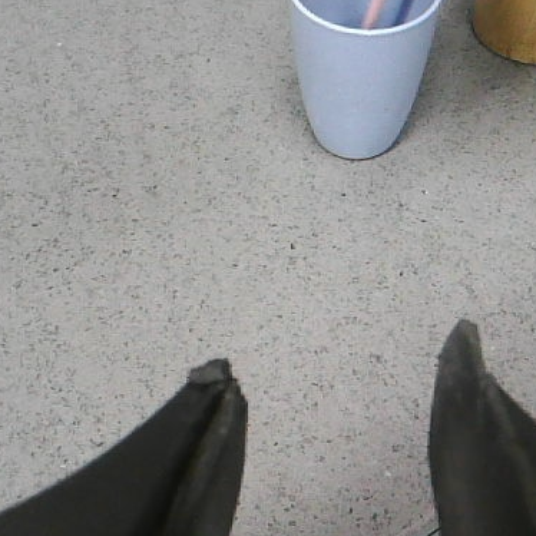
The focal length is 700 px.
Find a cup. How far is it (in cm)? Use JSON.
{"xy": [360, 75], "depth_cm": 35.6}
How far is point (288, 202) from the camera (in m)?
0.409
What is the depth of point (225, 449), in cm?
10.4
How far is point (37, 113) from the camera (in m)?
0.441
